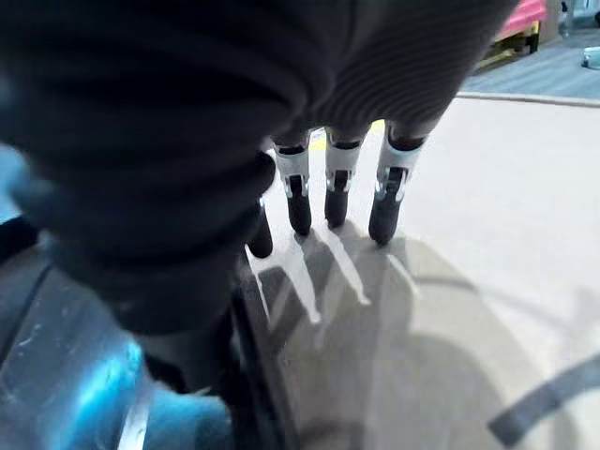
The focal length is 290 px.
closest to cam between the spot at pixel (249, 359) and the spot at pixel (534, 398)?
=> spot at pixel (534, 398)
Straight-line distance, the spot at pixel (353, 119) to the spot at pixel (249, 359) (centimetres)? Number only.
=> 8.5
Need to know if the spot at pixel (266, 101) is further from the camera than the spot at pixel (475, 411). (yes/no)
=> no
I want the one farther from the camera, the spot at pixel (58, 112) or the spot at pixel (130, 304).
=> spot at pixel (130, 304)
